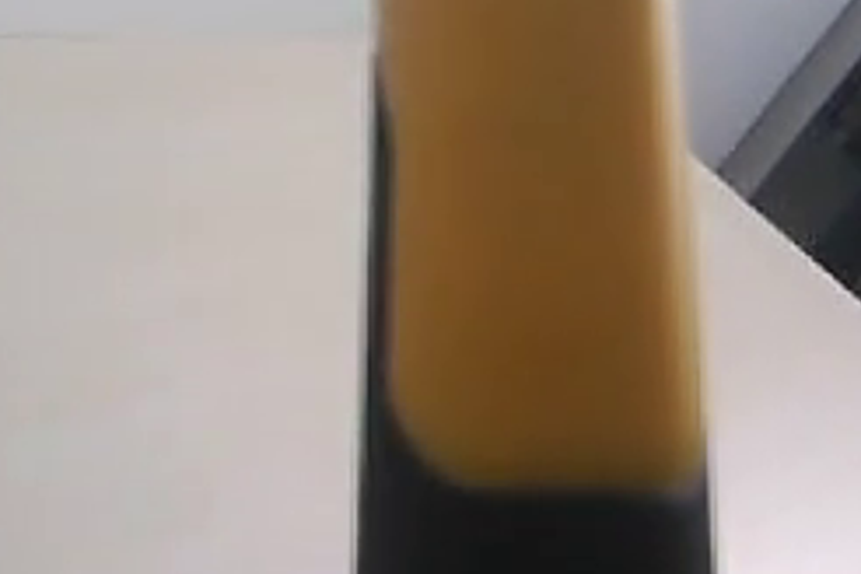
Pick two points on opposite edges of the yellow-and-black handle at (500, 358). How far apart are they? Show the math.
Actual size: about 1.6 cm
Edges: (372, 358), (694, 358)
Apparent size = 694 - 372 = 322 px
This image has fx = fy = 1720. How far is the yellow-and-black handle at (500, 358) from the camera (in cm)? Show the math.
Depth = focal length * actual size / apparent size = 1720 * 1.6 / 322 = 8.5 cm
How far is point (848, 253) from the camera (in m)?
2.40
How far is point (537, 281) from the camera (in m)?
0.09
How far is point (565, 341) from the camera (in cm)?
8.5
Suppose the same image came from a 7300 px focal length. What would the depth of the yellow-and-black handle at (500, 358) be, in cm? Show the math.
Depth = focal length * actual size / apparent size = 7300 * 1.6 / 322 = 36.3 cm
